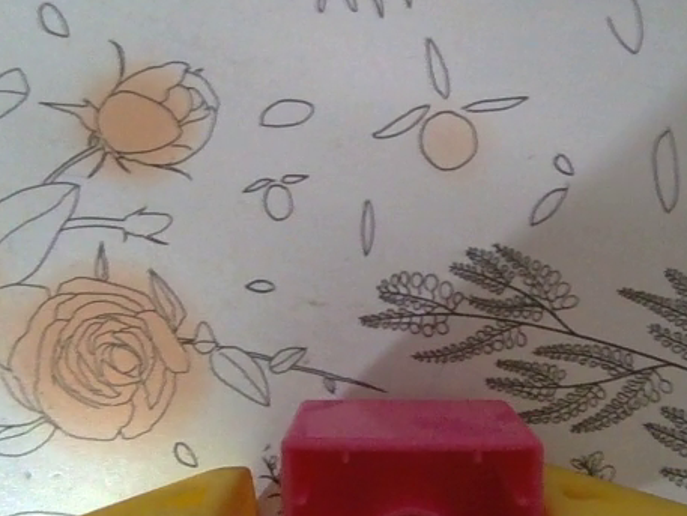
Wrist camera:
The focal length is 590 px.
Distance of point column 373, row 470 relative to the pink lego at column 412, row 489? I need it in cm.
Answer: Straight line: 0.5 cm.
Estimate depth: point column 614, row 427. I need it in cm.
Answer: Point column 614, row 427 sits about 9.1 cm away.
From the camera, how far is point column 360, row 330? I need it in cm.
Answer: It's 9.3 cm away.
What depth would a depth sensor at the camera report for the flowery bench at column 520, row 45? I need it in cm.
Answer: Maybe 9.1 cm.
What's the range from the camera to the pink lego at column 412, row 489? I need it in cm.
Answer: It's roughly 7.2 cm from the lens.
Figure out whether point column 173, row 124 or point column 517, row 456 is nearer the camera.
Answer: Point column 517, row 456, by the look of it.
